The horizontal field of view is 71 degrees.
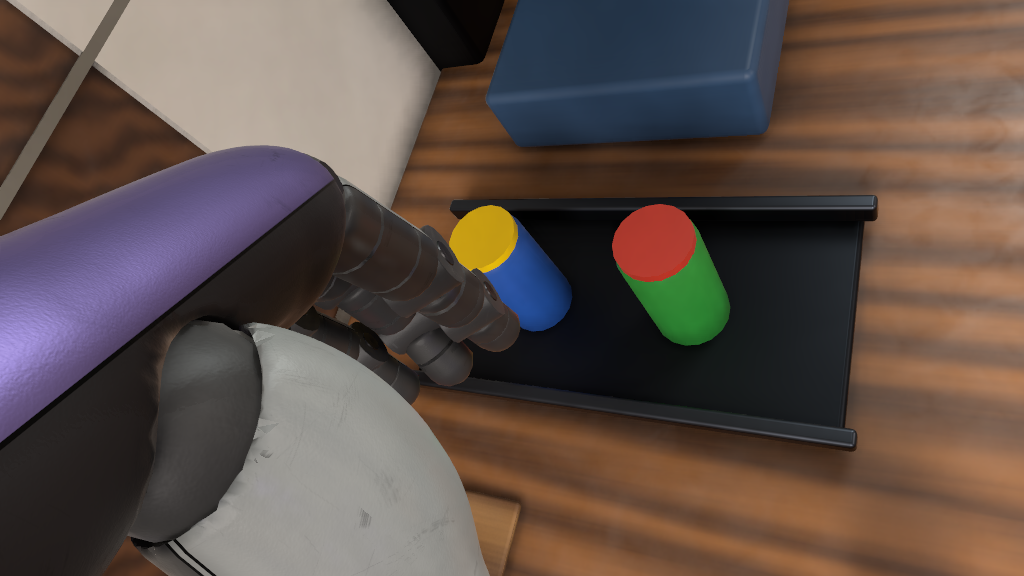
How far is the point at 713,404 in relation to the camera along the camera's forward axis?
591mm

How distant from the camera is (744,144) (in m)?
0.702

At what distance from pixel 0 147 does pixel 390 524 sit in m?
0.546

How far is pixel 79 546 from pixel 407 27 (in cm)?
88.7

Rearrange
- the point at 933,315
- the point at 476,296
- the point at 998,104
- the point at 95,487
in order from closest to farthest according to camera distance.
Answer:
the point at 95,487 < the point at 476,296 < the point at 933,315 < the point at 998,104

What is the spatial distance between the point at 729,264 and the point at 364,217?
47.6 centimetres

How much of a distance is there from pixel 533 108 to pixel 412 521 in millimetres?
656

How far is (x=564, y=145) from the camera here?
2.637 feet

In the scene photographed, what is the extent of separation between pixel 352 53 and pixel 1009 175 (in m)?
0.652

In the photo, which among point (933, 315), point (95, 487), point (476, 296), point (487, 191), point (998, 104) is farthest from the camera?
point (487, 191)

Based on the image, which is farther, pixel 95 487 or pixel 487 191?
pixel 487 191

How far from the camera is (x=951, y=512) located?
0.498 metres

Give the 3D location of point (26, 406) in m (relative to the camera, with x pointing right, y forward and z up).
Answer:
(-0.061, 0.091, -0.015)

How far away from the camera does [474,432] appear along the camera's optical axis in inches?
27.20

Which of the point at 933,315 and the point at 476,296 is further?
the point at 933,315

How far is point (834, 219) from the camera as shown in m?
0.610

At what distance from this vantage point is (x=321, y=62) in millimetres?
779

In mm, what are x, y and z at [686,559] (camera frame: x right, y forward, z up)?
(135, 559, -210)

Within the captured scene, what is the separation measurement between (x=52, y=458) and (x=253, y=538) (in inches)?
1.50

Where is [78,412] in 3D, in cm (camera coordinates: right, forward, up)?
(-5.8, 9.7, -1.7)

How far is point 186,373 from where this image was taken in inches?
4.65

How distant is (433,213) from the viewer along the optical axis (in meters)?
0.846

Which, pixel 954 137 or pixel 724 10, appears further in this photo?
pixel 724 10
